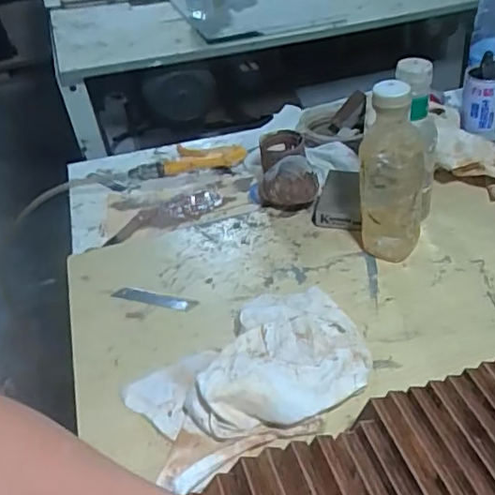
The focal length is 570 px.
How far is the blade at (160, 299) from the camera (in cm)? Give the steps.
Edges: (115, 291), (194, 306)
Real size ≈ 9.0 cm
Apparent size = √((194 − 115)² + (306 − 291)²) = 80 px
Depth = focal length × real size ÷ apparent size = 570 × 9.0 ÷ 80 = 64.1 cm
